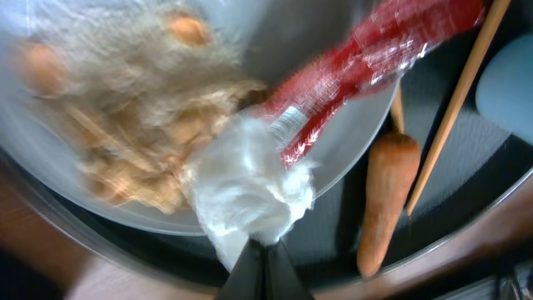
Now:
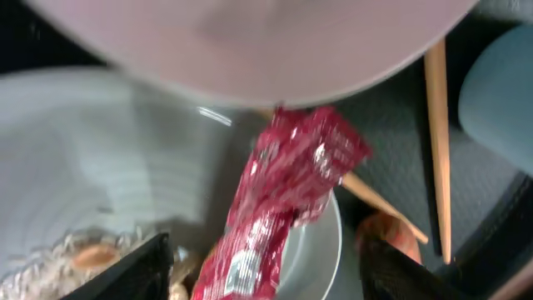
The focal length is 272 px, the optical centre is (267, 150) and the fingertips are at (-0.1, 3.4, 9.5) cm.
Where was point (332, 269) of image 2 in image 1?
[360, 148]
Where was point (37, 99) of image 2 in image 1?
out of view
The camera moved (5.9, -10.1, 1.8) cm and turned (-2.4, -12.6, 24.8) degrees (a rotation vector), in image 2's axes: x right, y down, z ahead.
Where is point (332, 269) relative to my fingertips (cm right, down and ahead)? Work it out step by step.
In image 1: (360, 148)
Lens distortion: small
Corrected for the turn = (360, 148) rotated by (2.4, 12.6, -24.8) degrees = (419, 79)
Parallax in y = 79 - 269 = -190 px
Pixels from centre = 79 - 150 = -71 px
Depth = (focal length * move down - pixels from centre * move ahead) / parallax = (272 * (-10.1) - (-71) * 1.8) / (-190) = (-2747.2 - (-127.8)) / (-190) = -2619.4 / (-190) = 13.8 cm
Right of the camera = (x - centre x) * depth / focal length = (332 - 267) * 13.8 / 272 = 3.3 cm
Down from the camera = (y - centre y) * depth / focal length = (269 - 150) * 13.8 / 272 = 6.0 cm
Offset = (right, down, depth) - fingertips = (3.3, 6.0, 13.8) - (-0.1, 3.4, 9.5) = (3.4, 2.6, 4.3) cm
Between the fingers? no
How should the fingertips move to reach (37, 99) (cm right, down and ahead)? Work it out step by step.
In image 1: out of view, so can't triangulate
Depth by eye ~ 8.4 cm
Right of the camera = (x - centre x) * depth / focal length = (37 - 267) * 8.4 / 272 = -7.1 cm
Down from the camera = (y - centre y) * depth / focal length = (99 - 150) * 8.4 / 272 = -1.6 cm
Offset = (right, down, depth) - fingertips = (-7.1, -1.6, 8.4) - (-0.1, 3.4, 9.5) = (-7.0, -5.0, -1.1) cm
Between the fingers? no
